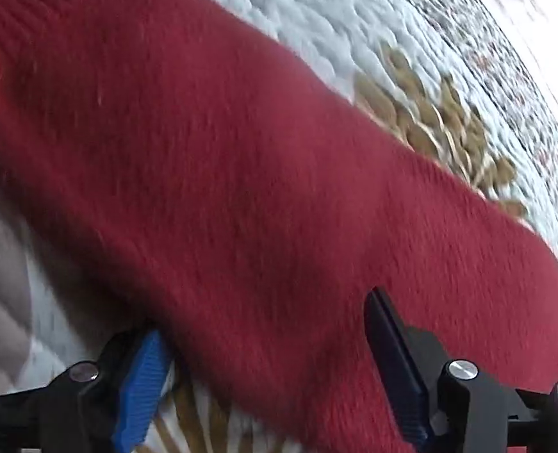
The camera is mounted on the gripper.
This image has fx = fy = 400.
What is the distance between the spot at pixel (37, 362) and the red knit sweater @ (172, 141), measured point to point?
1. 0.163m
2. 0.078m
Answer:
2
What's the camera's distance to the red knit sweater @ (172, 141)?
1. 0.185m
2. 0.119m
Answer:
2
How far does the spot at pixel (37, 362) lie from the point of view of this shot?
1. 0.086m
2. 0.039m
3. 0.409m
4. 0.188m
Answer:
1
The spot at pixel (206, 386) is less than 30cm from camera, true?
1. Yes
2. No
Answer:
1
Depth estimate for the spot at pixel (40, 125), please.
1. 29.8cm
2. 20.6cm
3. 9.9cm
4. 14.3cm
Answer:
3
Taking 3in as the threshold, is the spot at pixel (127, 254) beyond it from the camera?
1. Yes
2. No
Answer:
1
